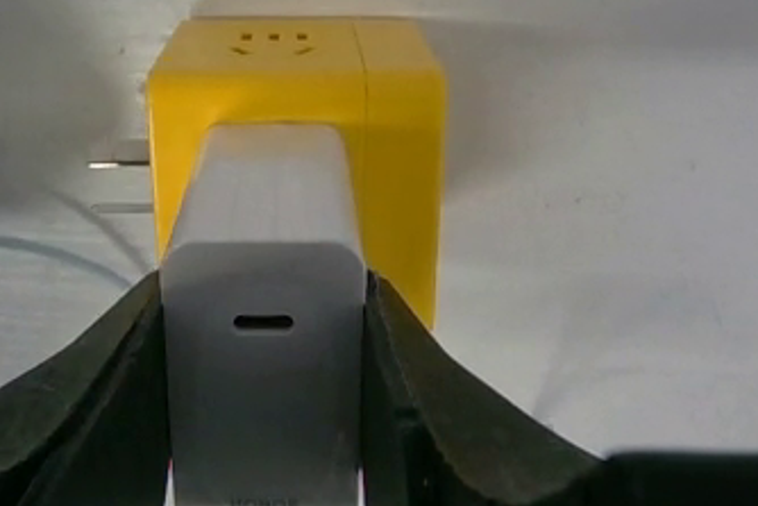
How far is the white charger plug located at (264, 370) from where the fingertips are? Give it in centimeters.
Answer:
Around 2.5 cm, I'd say.
